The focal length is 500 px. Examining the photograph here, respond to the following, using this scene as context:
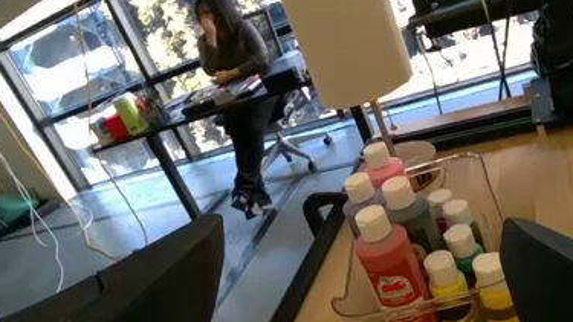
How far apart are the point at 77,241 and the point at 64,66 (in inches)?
62.96

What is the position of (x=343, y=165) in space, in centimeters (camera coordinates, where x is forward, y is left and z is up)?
(321.8, -37.2, -2.8)

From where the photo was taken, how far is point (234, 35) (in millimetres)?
2837

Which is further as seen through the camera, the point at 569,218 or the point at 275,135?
the point at 275,135

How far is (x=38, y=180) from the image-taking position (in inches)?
188.92

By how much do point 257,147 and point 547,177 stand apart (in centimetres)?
225.7

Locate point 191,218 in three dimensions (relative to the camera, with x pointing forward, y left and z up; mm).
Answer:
(3339, 624, -384)

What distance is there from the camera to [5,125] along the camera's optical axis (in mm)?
4656

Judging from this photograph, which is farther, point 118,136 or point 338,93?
point 118,136

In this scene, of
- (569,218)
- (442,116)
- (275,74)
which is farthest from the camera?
(275,74)

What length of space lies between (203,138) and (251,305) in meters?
2.24

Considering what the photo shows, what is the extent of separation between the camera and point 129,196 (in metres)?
4.34

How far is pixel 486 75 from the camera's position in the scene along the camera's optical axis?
10.348ft

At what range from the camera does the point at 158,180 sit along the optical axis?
4339 mm

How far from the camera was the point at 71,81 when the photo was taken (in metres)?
4.51

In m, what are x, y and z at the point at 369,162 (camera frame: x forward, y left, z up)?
(0.569, -0.096, -0.002)

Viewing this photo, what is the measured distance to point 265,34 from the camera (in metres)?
3.45

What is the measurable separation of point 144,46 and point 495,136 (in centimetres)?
374.0

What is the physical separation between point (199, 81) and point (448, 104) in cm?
201.7

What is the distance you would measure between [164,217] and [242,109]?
4.067 feet

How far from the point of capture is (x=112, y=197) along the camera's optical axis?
179.69 inches

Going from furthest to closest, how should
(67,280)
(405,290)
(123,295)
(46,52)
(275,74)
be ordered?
(46,52) → (67,280) → (275,74) → (405,290) → (123,295)

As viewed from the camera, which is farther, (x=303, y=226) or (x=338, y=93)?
(x=303, y=226)
